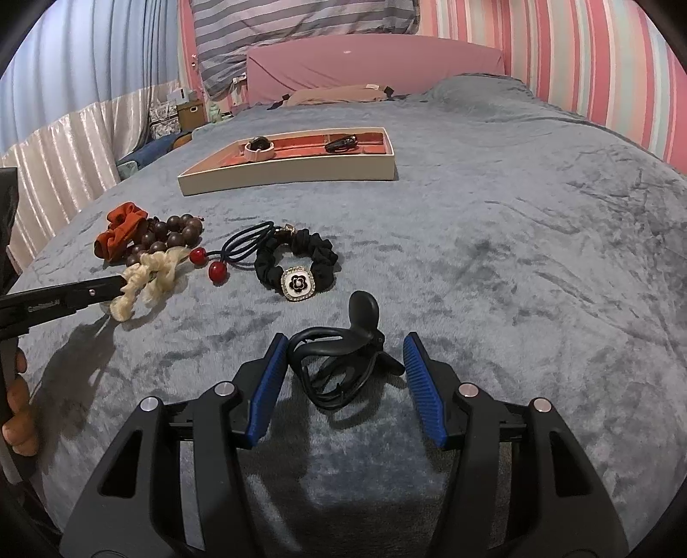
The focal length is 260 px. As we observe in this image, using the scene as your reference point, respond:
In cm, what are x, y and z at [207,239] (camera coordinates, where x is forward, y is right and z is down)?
(24.1, -13.6, -3.3)

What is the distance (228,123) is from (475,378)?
1393 mm

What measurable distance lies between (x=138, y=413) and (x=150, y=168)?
2.813 ft

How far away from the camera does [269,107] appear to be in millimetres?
1461

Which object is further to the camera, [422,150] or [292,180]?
[422,150]

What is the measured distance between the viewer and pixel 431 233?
0.756 feet

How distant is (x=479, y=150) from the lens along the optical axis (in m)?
0.457

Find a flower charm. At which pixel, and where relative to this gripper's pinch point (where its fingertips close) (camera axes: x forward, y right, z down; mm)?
(298, 284), offset (51, -32, -29)

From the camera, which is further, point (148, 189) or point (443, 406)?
point (148, 189)

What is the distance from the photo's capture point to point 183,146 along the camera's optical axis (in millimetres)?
828

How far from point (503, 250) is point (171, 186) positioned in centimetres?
55.0

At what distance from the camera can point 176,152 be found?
74.5cm

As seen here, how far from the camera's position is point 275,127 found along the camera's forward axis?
0.793m

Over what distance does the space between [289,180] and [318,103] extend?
4.658 ft

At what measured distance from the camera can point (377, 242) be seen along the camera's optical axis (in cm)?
22.6

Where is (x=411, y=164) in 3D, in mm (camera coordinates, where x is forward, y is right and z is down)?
(390, 109, -173)

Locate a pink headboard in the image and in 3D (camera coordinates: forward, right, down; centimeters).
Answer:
(374, 65), at (147.3, 22.1, -149.9)

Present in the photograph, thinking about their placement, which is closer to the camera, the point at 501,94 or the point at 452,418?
the point at 452,418

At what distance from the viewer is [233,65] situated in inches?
60.18
